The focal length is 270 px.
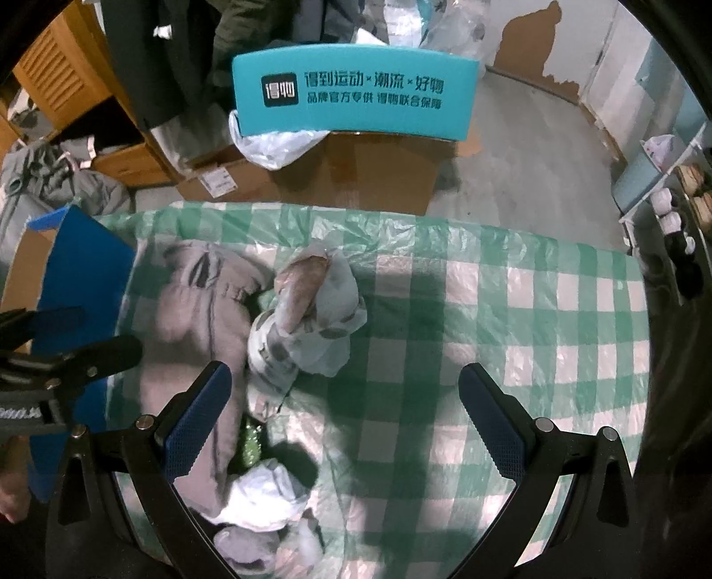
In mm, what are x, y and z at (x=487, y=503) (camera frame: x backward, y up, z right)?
(-161, -190, 125)

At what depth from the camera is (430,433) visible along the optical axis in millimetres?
192

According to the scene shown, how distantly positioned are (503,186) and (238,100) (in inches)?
28.61

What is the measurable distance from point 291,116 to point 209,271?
11.12 inches

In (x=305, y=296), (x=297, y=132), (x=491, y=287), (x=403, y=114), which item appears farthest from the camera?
(x=297, y=132)

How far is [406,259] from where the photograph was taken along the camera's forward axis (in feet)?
0.734

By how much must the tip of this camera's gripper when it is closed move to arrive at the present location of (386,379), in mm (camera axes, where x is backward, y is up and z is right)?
(-79, -36, 32)

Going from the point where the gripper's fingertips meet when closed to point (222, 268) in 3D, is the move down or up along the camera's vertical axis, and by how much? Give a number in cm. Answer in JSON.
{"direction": "up", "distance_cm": 5.0}

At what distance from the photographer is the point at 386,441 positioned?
19.4 centimetres

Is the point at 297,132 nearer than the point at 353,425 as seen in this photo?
No

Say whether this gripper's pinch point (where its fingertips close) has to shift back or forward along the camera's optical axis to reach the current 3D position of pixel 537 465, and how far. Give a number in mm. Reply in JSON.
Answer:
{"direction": "back", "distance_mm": 83}

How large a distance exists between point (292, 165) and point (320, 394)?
397 mm

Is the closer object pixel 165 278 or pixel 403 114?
pixel 165 278

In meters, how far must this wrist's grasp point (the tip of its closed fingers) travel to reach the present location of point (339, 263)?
0.057

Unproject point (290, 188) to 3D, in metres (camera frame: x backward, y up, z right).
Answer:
(-0.535, 0.206, -0.112)

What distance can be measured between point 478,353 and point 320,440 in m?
0.148

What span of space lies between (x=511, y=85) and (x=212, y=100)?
1342mm

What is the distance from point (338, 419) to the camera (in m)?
0.202

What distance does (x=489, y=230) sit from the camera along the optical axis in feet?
0.703

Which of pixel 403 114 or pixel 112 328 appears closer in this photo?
pixel 112 328

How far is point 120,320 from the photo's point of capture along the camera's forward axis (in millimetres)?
226

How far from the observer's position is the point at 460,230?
0.217m

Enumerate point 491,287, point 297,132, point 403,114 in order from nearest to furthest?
point 491,287
point 403,114
point 297,132

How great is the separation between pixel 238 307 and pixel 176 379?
73 mm

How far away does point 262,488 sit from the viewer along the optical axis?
0.139m

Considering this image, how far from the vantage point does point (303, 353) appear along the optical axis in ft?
0.533

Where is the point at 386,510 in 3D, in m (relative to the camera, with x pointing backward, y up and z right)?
(-0.171, -0.184, 0.035)
